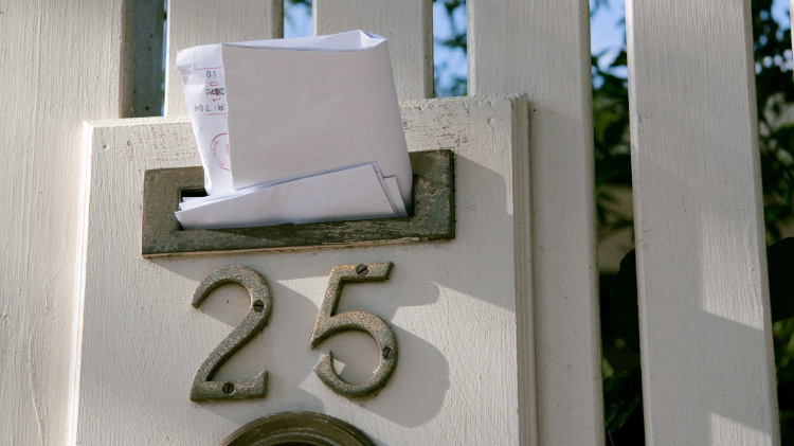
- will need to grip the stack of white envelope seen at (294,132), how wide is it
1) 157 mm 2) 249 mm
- 1
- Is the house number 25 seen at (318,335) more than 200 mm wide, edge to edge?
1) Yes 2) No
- 2
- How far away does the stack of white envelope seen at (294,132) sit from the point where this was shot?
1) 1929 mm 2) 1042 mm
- 2
